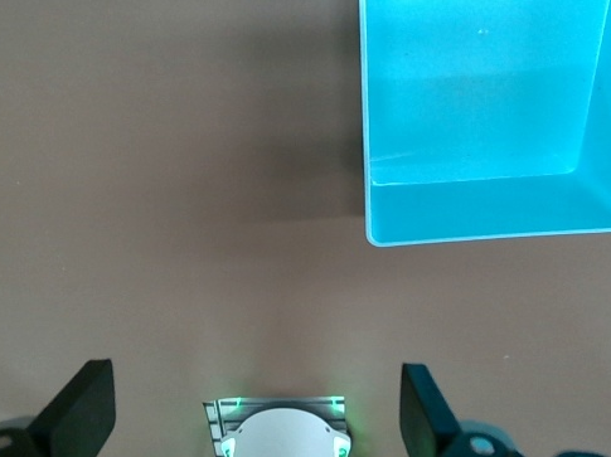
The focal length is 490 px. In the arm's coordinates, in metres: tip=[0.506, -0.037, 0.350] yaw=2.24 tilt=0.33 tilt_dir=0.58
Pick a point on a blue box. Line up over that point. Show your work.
Blue box: pixel (527, 19)
Spot straight below the gripper: (290, 103)
Gap right in the image ≈ 0.217 m
Gap up in the image ≈ 0.079 m
Image right, in the arm's axes = (cos(yaw), sin(yaw)) = (cos(2.24), sin(2.24)) = (-0.620, 0.784)
Image up, in the arm's axes = (-sin(yaw), cos(yaw)) = (-0.784, -0.620)
Move = gap right × image right + gap up × image up = 0.217 × (-0.620, 0.784) + 0.079 × (-0.784, -0.620) = (-0.196, 0.121) m
Target = tip + move = (0.506, -0.037) + (-0.196, 0.121) = (0.310, 0.084) m
Length of the move = √((-0.196)² + 0.121²) = 0.230 m
Lined up already (within 0.02 m)? 0.230 ≥ 0.02, so no
